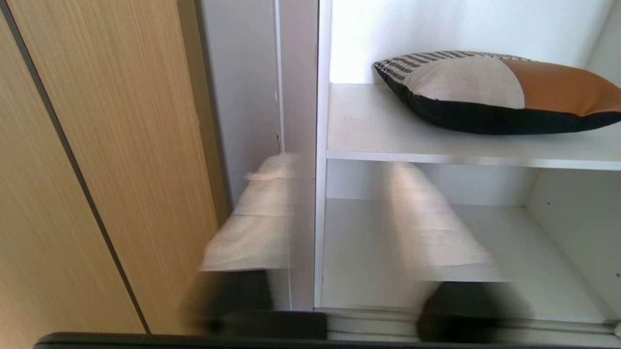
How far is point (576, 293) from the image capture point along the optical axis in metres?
0.782

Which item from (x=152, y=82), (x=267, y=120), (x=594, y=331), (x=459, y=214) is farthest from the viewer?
(x=459, y=214)

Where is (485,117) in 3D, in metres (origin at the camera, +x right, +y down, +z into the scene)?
(0.317, -0.111, 0.576)

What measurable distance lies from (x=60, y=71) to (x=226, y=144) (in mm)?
189

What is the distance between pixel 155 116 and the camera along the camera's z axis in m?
0.312

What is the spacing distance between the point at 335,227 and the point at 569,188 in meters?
0.655

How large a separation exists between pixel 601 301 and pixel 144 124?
101.9 centimetres

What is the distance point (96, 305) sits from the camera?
0.474 meters

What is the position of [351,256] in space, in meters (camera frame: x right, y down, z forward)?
(0.111, 0.219, 0.886)

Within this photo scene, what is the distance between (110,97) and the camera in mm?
304

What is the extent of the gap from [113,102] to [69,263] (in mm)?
265

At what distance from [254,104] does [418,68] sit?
0.406 meters

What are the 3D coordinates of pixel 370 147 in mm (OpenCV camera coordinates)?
(106, -57, 572)

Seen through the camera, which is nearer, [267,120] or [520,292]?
[267,120]

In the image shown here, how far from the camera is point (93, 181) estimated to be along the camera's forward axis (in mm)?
357

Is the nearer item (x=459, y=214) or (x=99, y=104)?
(x=99, y=104)

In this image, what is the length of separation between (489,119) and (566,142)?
0.558 ft

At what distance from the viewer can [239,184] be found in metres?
0.469

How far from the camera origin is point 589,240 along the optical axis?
785mm

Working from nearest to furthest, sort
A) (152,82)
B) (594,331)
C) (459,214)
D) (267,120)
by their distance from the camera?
(152,82)
(267,120)
(594,331)
(459,214)

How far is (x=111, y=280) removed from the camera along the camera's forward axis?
44.4 cm

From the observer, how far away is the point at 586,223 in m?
0.797

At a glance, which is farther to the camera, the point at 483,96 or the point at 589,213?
the point at 589,213
